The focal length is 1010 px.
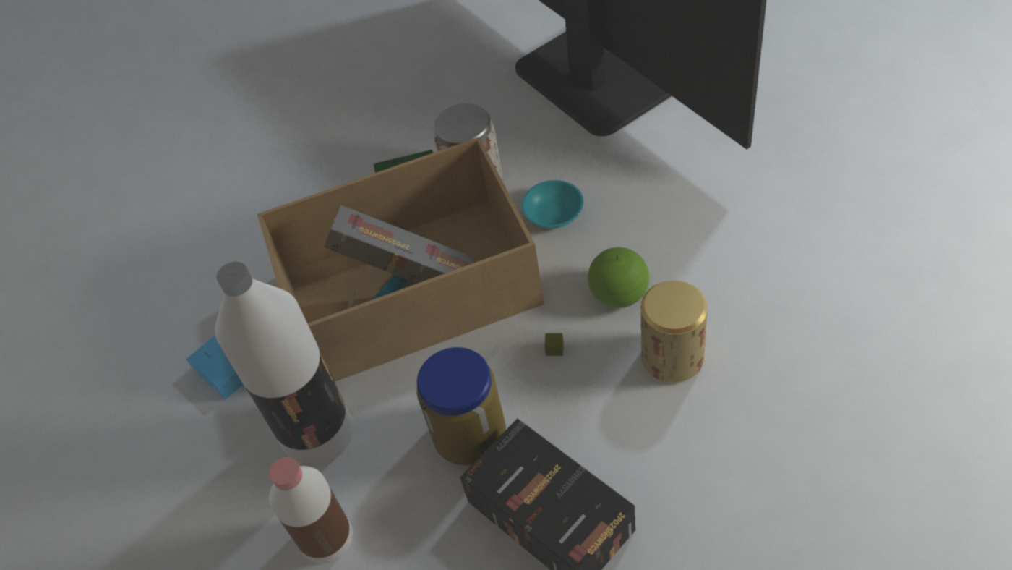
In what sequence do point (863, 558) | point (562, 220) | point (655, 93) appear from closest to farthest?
point (863, 558), point (562, 220), point (655, 93)

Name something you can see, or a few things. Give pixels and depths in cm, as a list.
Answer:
- can (673, 330): 111.1 cm
- bottle (309, 511): 102.0 cm

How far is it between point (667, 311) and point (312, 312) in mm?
474

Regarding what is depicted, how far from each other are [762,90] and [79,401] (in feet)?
3.377

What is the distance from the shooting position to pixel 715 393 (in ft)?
3.872

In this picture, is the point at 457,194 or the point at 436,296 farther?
the point at 457,194

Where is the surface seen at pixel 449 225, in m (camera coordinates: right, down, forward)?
(-0.077, -0.082, 1.383)

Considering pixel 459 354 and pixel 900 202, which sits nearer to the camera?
pixel 459 354

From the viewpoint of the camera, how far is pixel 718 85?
1278mm

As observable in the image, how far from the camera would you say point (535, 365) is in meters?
1.233

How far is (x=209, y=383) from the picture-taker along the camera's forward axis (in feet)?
4.131

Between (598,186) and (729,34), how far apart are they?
11.37 inches

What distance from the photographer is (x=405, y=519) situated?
3.706ft

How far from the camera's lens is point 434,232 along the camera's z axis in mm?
1378

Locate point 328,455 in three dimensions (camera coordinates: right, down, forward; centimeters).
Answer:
(-20.6, 19.8, 117.5)

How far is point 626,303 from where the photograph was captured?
1.235 metres

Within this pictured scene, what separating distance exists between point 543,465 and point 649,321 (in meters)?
0.197

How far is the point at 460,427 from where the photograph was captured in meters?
1.085
